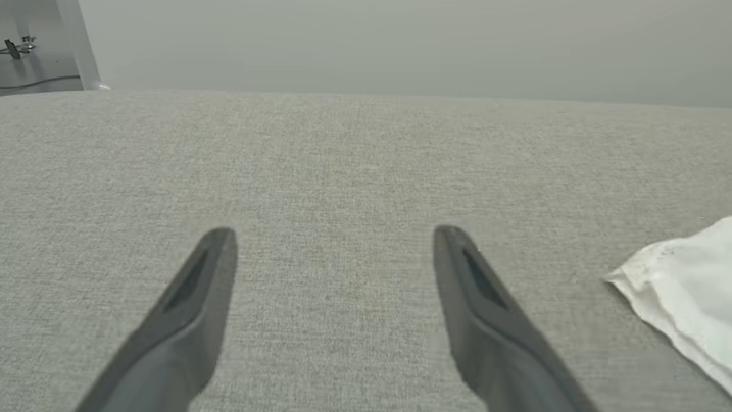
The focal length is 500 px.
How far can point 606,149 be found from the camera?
0.327m

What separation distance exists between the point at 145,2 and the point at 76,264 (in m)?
0.463

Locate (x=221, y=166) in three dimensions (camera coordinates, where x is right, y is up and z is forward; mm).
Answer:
(-84, 23, 284)

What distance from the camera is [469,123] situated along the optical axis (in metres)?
0.352

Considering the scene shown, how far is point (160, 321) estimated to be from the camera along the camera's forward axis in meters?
0.075

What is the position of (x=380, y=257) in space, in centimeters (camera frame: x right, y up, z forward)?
(0.6, -2.4, 23.1)

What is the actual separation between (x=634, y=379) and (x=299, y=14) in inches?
20.09

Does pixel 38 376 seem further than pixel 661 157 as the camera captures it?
No

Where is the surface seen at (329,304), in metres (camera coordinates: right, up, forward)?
(-0.015, -0.041, 0.208)

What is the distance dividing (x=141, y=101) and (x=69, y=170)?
0.105 metres

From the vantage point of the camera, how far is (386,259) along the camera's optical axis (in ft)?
0.755

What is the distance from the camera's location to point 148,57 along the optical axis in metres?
0.615

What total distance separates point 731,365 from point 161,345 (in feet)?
0.701

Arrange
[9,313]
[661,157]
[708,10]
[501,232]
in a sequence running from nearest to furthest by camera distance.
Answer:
[9,313]
[501,232]
[661,157]
[708,10]

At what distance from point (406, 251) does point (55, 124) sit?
10.36 inches

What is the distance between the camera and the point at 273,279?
0.217 meters

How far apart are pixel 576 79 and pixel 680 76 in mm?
116

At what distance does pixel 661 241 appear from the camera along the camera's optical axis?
0.253m

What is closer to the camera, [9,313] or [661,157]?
[9,313]

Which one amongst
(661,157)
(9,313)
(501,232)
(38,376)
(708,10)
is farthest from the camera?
(708,10)

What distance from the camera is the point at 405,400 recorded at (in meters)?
0.178

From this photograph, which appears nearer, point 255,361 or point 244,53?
point 255,361

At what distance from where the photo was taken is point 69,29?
59.0cm
